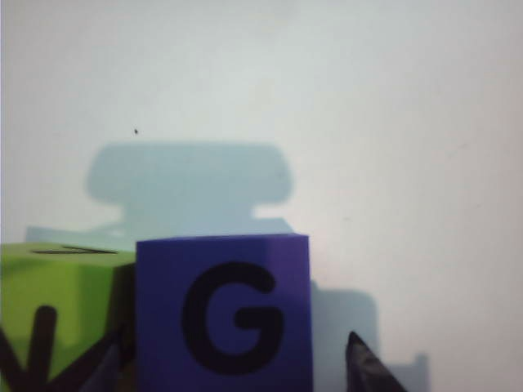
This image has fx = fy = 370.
- Q: in the gripper frame, how should the end effector translate to align with the blue block seen at [224, 301] (centimetres)?
- Left: 0.2 cm, up: 0.9 cm
- Q: in the gripper frame, how should the end effector translate to align with the lime green block seen at [87, 283] (centimetres)?
- Left: 4.2 cm, up: 0.7 cm
- What's the along-axis gap between the gripper tips and the blue block seen at [224, 301] (centimetres)?
- 0.6 cm
- Tell me how much farther the gripper must advance to line up with the lime green block seen at [87, 283]. In centimetres, please.
- 1.5 cm
